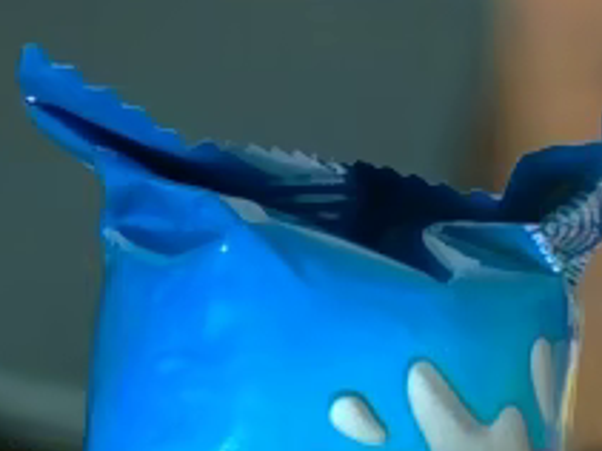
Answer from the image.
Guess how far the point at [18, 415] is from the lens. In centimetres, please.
About 22.0 centimetres.

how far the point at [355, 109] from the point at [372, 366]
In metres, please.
About 0.216 metres.

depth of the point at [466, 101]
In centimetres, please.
About 27.4 centimetres.

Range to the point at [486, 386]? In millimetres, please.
About 67 millimetres.

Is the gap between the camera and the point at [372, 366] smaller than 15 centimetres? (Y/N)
Y.

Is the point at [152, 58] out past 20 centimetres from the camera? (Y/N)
Y.

